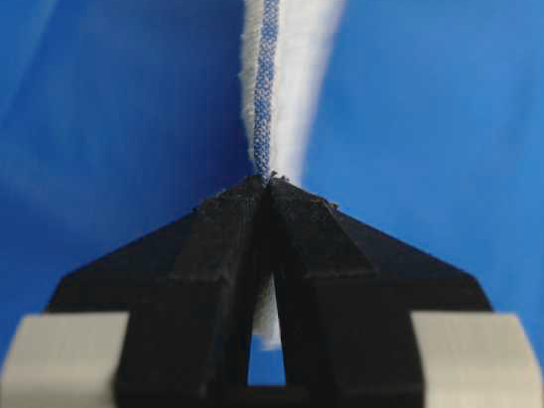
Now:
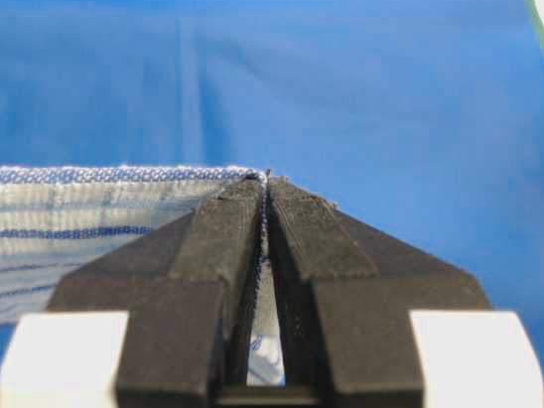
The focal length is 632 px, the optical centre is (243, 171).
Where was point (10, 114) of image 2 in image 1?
out of view
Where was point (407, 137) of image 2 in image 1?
out of view
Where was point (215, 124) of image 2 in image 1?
out of view
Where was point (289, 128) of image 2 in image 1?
out of view
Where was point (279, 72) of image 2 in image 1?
out of view
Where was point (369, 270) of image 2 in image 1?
on the gripper
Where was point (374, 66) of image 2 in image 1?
out of view
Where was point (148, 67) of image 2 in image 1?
out of view
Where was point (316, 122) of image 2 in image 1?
out of view
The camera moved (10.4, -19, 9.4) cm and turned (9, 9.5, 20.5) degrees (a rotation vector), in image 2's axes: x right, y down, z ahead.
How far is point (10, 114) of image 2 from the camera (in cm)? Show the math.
Same point in image 1: out of view, so can't triangulate
Estimated depth ≈ 36.7 cm
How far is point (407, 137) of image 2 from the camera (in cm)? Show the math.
Same point in image 1: out of view, so can't triangulate
Estimated depth ≈ 39.0 cm
